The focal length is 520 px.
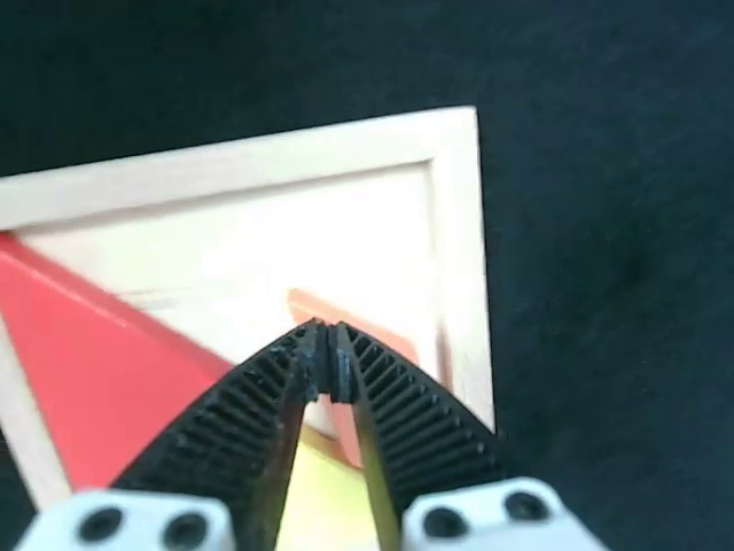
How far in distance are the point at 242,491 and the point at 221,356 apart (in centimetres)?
5.7

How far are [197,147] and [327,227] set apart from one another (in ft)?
0.11

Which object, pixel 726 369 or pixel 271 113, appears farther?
pixel 726 369

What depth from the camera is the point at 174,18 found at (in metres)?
0.11

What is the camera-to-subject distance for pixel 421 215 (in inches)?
4.94

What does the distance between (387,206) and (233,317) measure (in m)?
0.05

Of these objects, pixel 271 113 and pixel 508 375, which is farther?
pixel 508 375

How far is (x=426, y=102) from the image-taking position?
0.12 meters

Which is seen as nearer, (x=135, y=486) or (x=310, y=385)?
(x=135, y=486)

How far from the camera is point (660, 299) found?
13.9 cm

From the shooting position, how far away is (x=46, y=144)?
11.5cm

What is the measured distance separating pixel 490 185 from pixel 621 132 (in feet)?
0.11

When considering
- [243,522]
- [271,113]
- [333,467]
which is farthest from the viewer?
[333,467]

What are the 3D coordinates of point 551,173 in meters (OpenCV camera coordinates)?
(0.045, -0.022, 0.124)

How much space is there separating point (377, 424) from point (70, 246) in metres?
0.08

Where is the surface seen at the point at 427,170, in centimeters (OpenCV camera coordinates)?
(1.6, -2.3, 12.2)

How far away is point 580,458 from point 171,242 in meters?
0.13

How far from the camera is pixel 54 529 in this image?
69 millimetres

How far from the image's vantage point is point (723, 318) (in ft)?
0.47

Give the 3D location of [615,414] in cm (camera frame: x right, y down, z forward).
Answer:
(7.3, 4.2, 14.9)

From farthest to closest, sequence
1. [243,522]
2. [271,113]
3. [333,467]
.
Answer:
[333,467] > [271,113] > [243,522]

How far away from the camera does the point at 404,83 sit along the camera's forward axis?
0.12 metres

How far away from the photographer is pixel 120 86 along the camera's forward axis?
114mm
